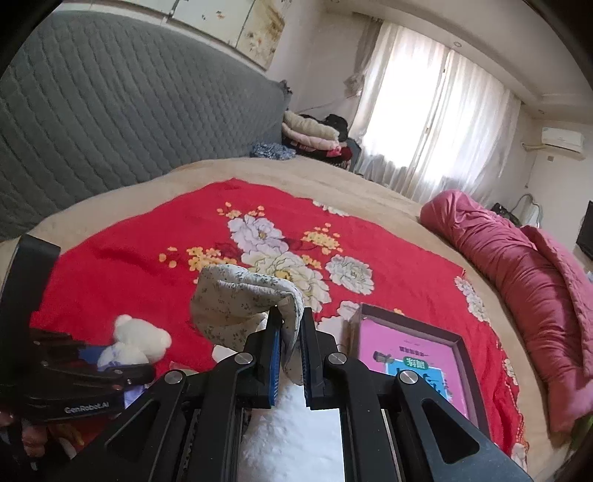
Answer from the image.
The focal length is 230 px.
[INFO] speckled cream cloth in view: Y
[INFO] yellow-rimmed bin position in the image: Not in view
